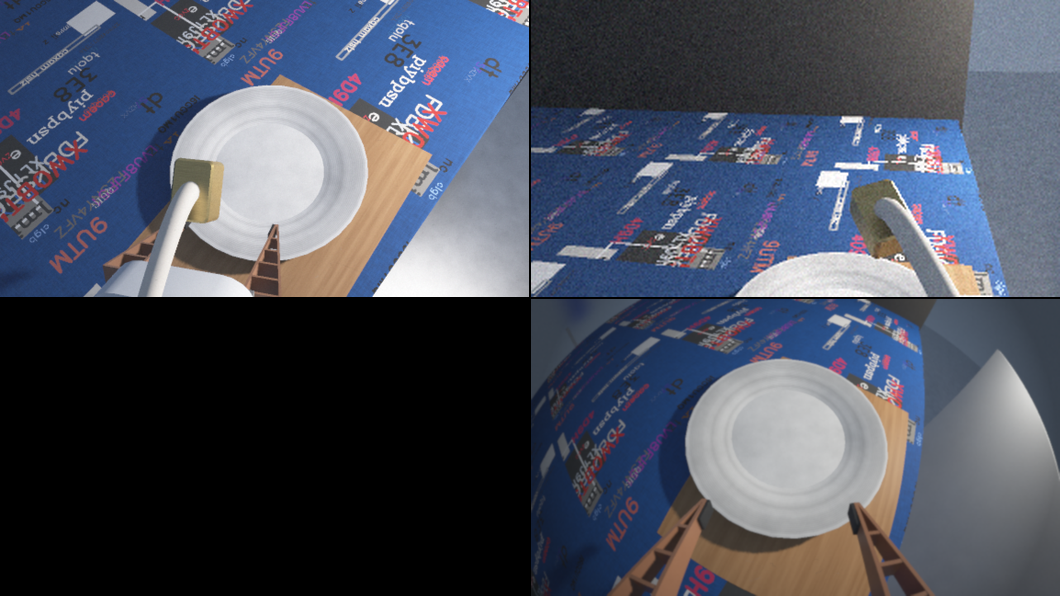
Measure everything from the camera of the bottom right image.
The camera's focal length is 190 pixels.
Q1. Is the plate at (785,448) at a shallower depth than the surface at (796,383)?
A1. yes

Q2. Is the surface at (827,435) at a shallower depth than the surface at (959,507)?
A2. yes

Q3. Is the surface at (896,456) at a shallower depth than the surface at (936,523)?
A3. yes

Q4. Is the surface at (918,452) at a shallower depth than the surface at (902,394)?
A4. yes

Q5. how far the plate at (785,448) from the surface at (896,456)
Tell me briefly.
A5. distance from the plate at (785,448) to the surface at (896,456) is roughly 14.5 cm

